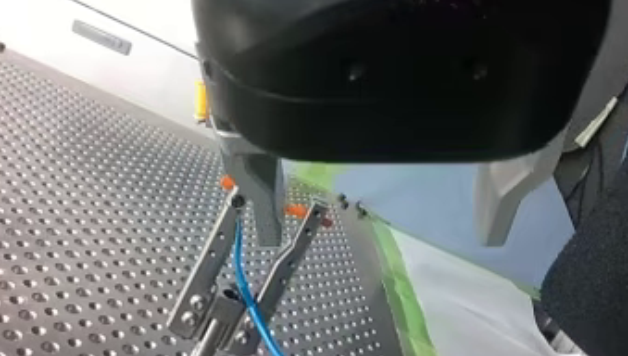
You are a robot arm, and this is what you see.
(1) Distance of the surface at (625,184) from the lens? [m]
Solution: About 0.824 meters
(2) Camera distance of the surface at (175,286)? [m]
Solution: About 0.420 meters
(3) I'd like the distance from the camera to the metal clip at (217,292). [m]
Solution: About 0.193 meters
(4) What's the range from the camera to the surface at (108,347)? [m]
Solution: About 0.330 meters
